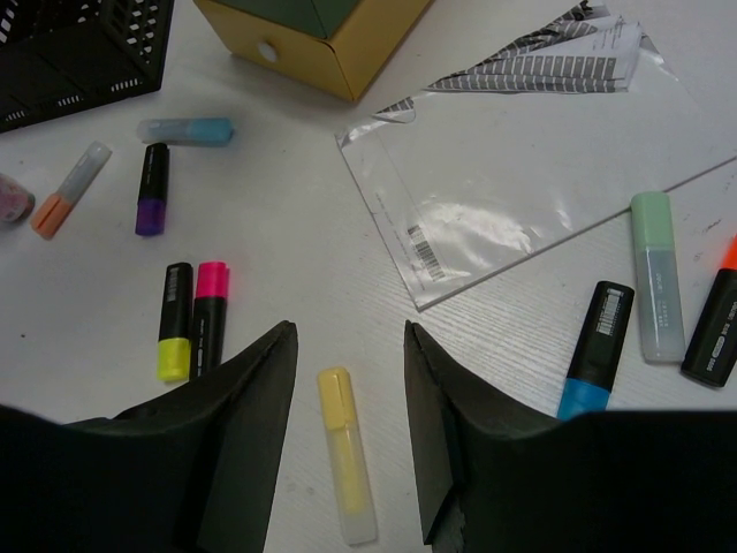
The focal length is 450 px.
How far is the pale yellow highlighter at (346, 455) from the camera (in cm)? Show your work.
Physical size ≈ 2.4 cm
Edges: (330, 458), (363, 453)
Apparent size = √((363 − 330)² + (458 − 453)²) = 33 px
Depth = focal length × physical size / apparent size = 450 × 2.4 / 33 = 32.7 cm
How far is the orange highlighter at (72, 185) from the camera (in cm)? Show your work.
Physical size ≈ 11.8 cm
Edges: (37, 233), (104, 145)
Apparent size = √((104 − 37)² + (233 − 145)²) = 111 px
Depth = focal length × physical size / apparent size = 450 × 11.8 / 111 = 47.8 cm
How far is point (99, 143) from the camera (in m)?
0.498
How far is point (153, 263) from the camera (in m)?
0.433
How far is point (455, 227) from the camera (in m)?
0.357
